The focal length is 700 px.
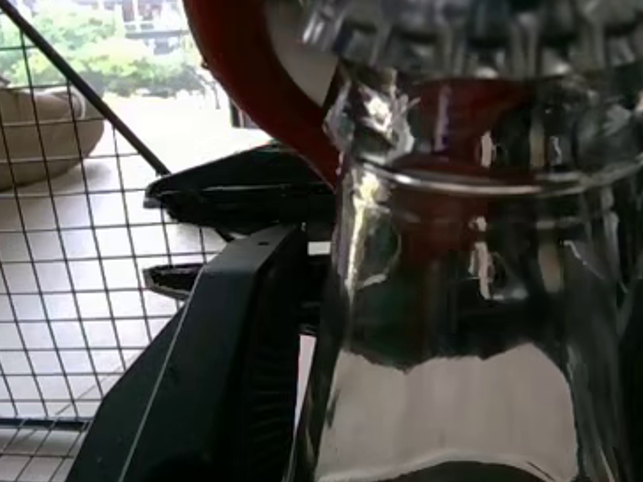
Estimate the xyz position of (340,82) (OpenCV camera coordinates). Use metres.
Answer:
(0.002, -0.015, 0.067)

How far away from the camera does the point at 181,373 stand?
0.223 ft

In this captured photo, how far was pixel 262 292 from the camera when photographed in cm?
7.6

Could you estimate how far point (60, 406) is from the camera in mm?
279

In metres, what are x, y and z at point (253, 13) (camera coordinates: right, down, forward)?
(-0.007, -0.023, 0.068)

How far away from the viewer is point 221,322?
7.2 centimetres

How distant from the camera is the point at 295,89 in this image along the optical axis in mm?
74

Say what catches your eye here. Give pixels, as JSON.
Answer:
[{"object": "metal crown cap", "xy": [499, 18]}]

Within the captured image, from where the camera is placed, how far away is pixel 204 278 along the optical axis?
0.253 ft

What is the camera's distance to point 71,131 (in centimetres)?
55.4

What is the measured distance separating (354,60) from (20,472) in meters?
0.231

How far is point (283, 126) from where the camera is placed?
76 mm
